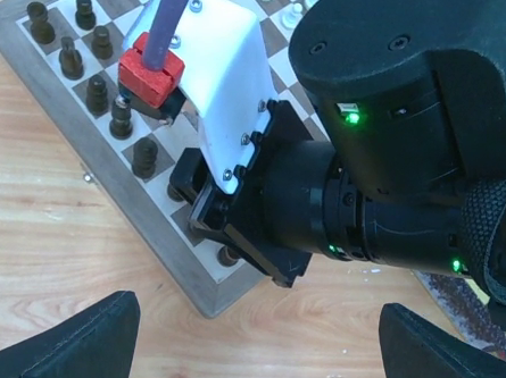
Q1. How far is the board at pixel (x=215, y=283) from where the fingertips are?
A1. 23.1 centimeters

